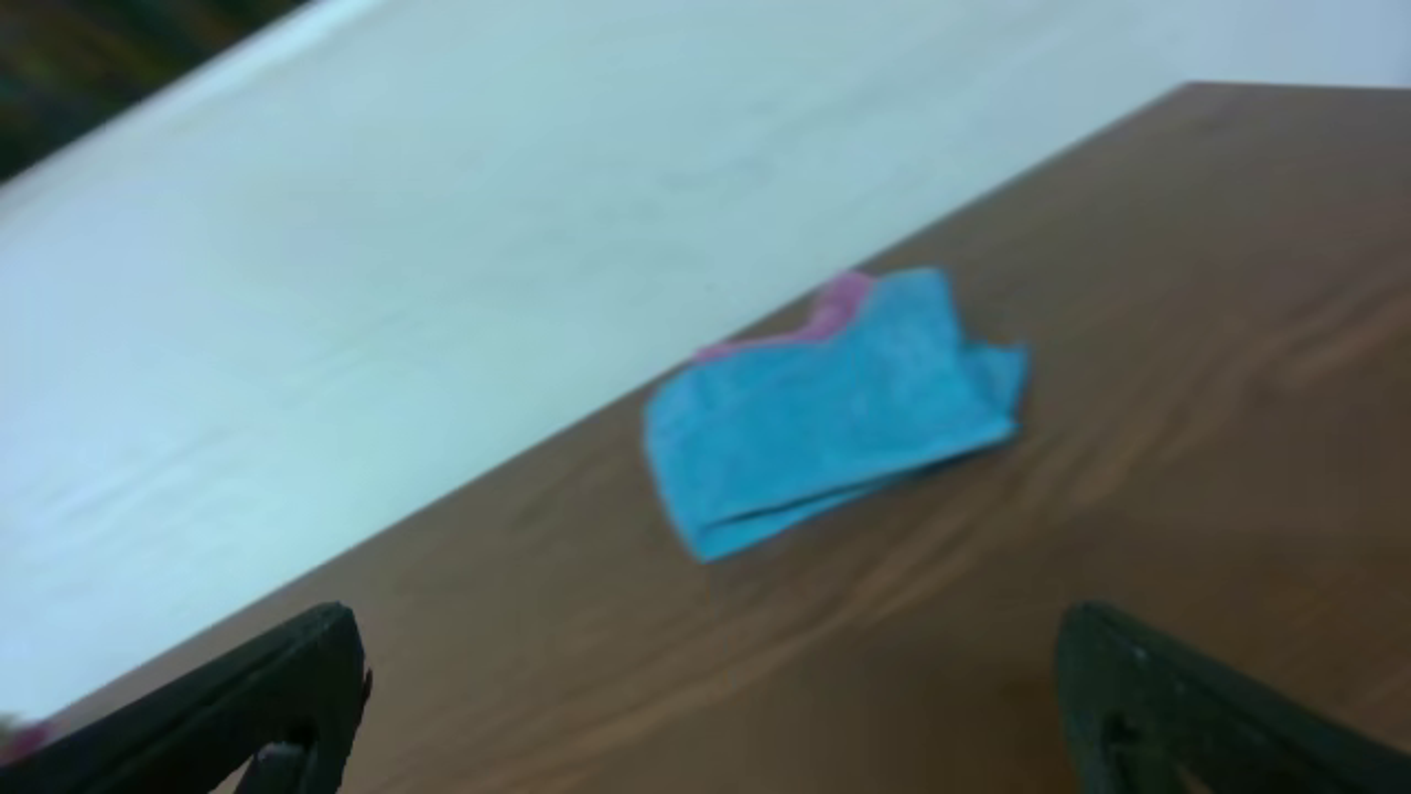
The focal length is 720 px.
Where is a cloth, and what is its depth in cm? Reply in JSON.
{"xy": [796, 422], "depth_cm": 42.4}
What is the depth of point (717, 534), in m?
0.425
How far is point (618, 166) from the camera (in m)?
0.574
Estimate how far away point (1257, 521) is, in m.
0.289
